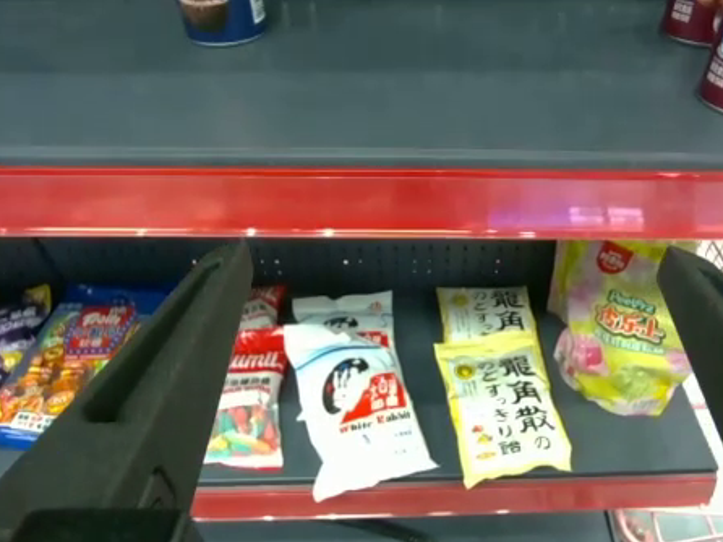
how far is the yellow packet from the camera along each axis (x forward, y right, z up)? give three numbers in cm.
=> (58.1, 10.2, -16.5)
